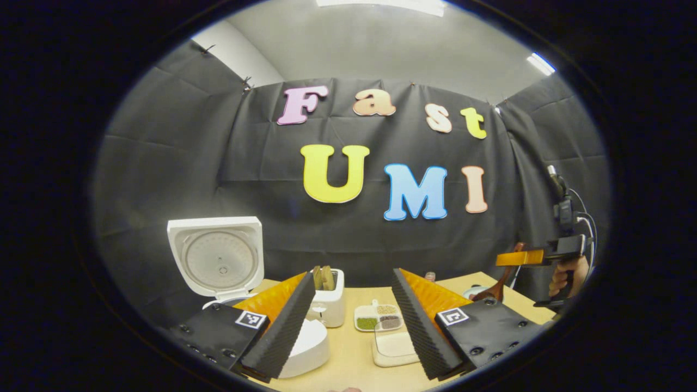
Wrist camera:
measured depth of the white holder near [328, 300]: 44.2 centimeters.
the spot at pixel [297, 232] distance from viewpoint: 86.2 centimeters.
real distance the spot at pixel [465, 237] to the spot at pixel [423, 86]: 114.5 centimeters.
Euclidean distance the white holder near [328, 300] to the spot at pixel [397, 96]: 123.9 centimeters.
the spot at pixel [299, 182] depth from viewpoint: 87.0 centimeters.
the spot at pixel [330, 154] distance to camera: 88.6 centimeters.
